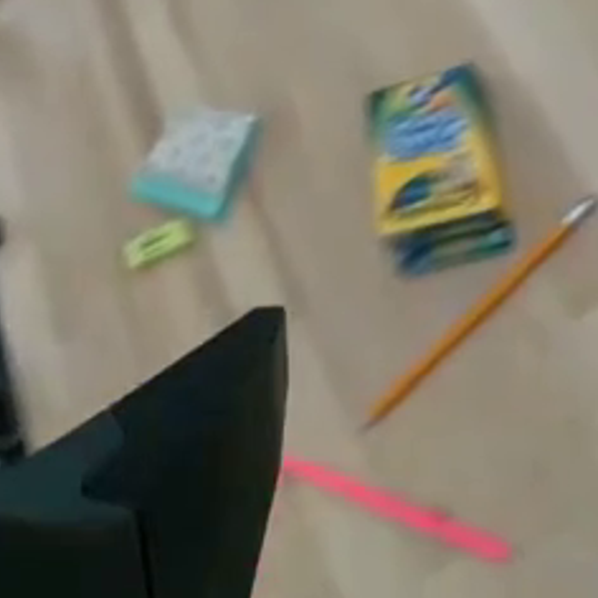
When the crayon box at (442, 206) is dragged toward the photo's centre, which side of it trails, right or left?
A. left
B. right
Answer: B
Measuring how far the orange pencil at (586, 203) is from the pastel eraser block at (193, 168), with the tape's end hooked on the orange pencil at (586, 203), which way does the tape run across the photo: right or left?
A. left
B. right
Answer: A
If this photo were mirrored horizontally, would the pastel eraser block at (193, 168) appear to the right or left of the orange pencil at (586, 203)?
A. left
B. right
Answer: B
